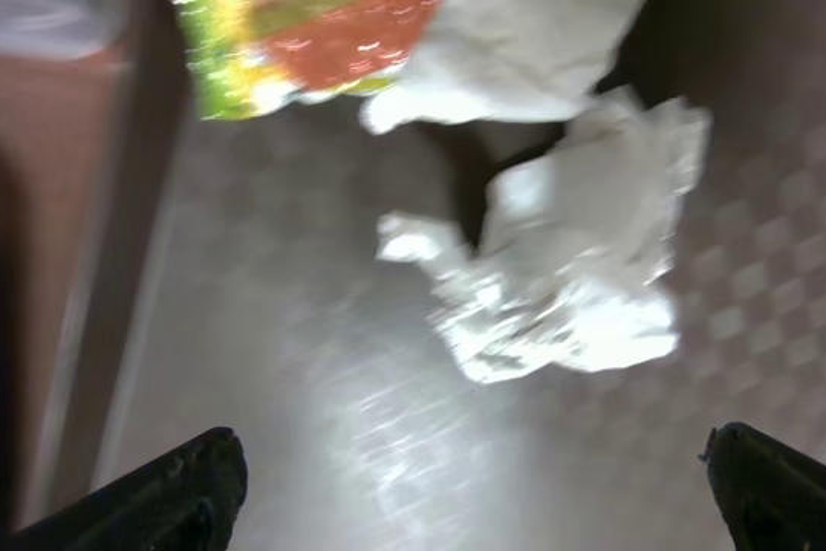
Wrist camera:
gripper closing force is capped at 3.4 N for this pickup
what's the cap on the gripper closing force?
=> 3.4 N
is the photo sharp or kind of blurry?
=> kind of blurry
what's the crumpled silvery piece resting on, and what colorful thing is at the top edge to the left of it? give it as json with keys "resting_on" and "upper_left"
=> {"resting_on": "dark grey surface", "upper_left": "shiny green, yellow and red wrapper"}
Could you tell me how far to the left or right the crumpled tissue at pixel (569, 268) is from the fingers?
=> 2.6 cm to the right.
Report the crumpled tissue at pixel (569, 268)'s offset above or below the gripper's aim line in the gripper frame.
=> 1.7 cm up.
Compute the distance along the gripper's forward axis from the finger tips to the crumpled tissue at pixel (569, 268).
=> ~4.7 cm.
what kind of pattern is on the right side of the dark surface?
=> a checkered pattern
